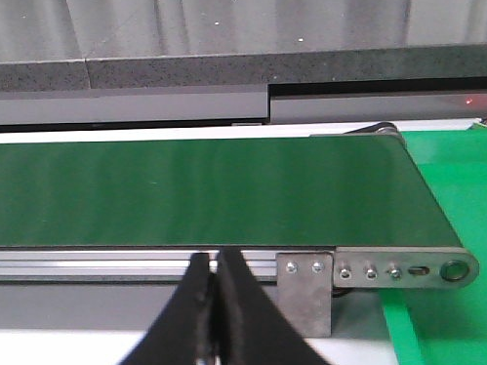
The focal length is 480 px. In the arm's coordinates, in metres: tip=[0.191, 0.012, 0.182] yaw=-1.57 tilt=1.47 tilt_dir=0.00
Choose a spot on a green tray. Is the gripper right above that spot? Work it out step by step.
Green tray: pixel (461, 340)
Going straight down, the gripper lands: below the picture
Offset right in the picture ≈ 0.144 m
Offset up in the picture ≈ 0.132 m
Picture right, in the arm's axes = (cos(yaw), sin(yaw)) = (cos(-1.57), sin(-1.57)) = (0.001, -1.000)
Picture up, in the arm's axes = (-sin(yaw), cos(yaw)) = (1.000, 0.001)
Move = offset right × picture right + offset up × picture up = 0.144 × (0.001, -1.000) + 0.132 × (1.000, 0.001) = (0.132, -0.144) m
Target = tip + move = (0.191, 0.012) + (0.132, -0.144) = (0.323, -0.132) m
Distance to move = √(0.132² + (-0.144)²) = 0.195 m
Lined up (within 0.02 m)? 0.195 ≥ 0.02, so no
